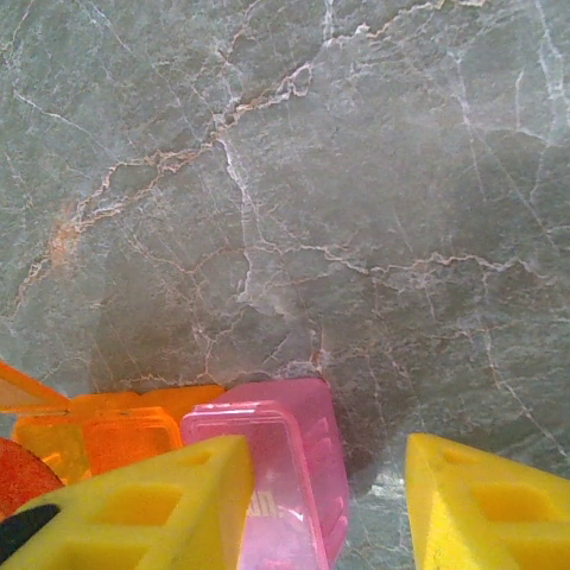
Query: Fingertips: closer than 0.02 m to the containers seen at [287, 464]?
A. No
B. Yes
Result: B.
